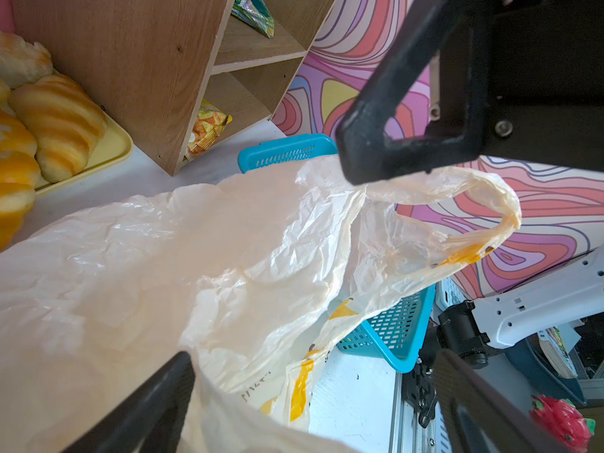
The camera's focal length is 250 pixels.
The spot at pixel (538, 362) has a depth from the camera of 24.0 inches.
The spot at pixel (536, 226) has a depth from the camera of 22.6 inches.
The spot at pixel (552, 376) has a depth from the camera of 24.0 inches.
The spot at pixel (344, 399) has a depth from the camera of 14.2 inches.
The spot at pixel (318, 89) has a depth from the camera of 24.1 inches.
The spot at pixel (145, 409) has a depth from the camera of 2.8 inches.
